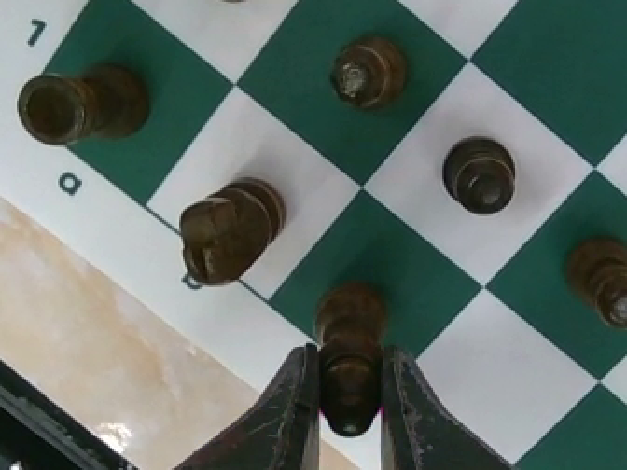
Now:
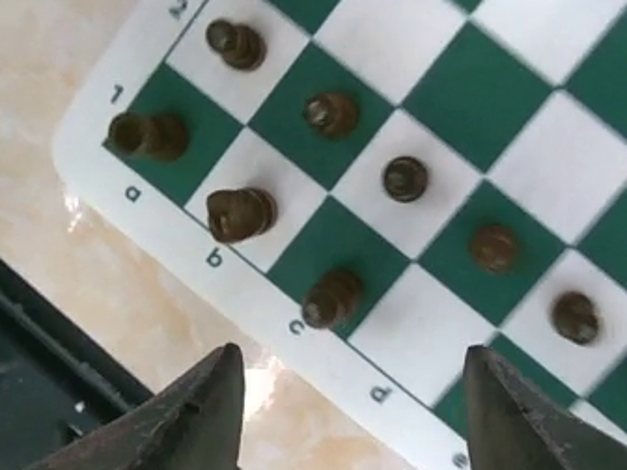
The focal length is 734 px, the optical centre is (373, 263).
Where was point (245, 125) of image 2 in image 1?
[235, 84]
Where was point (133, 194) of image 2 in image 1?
[70, 184]
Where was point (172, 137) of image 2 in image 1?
[124, 100]
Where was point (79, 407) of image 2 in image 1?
[15, 469]
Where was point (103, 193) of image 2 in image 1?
[26, 180]
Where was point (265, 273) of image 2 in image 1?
[268, 298]
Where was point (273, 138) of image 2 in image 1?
[278, 106]
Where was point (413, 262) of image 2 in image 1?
[482, 287]
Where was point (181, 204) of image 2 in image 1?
[143, 199]
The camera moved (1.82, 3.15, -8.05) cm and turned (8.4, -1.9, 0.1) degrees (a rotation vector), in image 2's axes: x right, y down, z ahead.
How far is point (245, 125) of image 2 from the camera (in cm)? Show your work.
In image 1: (235, 84)
Lens distortion: small
With the camera's turn undone = (235, 84) rotated by (-8.4, 1.9, -0.1) degrees = (263, 196)
Parallax in y = 196 − 125 = 71 px
Pixels from centre = 196 − 263 = -67 px
Depth = (focal length × move down − pixels from centre × move ahead) ÷ parallax = (734 × 3.15 − (-67) × (-8.05)) ÷ 71 = (2312.1 − 539.35) ÷ 71 = 1772.75 ÷ 71 = 25.0 cm
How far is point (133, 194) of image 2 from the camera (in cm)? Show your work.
In image 1: (70, 184)
Lens distortion: small
With the camera's turn undone = (70, 184) rotated by (-8.4, 1.9, -0.1) degrees = (99, 293)
Parallax in y = 293 − 194 = 99 px
Pixels from centre = 293 − 263 = 30 px
Depth = (focal length × move down − pixels from centre × move ahead) ÷ parallax = (734 × 3.15 − 30 × (-8.05)) ÷ 99 = (2312.1 − (-241.5)) ÷ 99 = 2553.6 ÷ 99 = 25.8 cm
